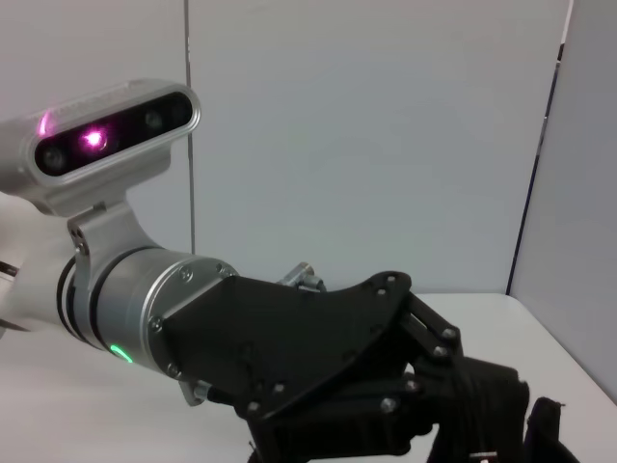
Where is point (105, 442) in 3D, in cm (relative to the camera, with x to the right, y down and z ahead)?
(-17.4, 17.4, 48.9)

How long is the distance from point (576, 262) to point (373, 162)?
0.828ft

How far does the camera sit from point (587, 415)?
56.2 cm

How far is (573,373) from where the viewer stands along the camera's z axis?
62.3 cm

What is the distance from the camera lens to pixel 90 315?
0.23m

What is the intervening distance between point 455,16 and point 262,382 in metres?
0.57

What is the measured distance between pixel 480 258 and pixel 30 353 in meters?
0.55

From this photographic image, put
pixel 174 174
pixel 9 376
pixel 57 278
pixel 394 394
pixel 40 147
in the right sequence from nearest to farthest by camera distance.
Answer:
pixel 394 394 → pixel 40 147 → pixel 57 278 → pixel 9 376 → pixel 174 174

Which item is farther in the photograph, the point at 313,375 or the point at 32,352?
the point at 32,352

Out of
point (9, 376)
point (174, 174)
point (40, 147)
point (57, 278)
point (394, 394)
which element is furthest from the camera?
point (174, 174)

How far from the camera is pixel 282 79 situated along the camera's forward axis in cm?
63.8

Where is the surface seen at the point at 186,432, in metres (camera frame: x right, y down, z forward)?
(-0.110, 0.171, 0.505)

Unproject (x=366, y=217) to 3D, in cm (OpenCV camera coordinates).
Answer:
(6.5, -1.9, 72.7)

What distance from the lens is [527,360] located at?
63.9 centimetres

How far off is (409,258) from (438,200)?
8.6 centimetres

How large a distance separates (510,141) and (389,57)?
18.8cm

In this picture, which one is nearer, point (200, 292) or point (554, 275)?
point (200, 292)

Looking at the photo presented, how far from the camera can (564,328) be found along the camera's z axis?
67.1 cm

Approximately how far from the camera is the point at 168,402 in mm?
537

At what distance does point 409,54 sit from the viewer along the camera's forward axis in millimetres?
649

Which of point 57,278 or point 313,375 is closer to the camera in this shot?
point 313,375

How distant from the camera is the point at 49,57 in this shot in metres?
0.59

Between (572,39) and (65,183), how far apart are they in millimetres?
623
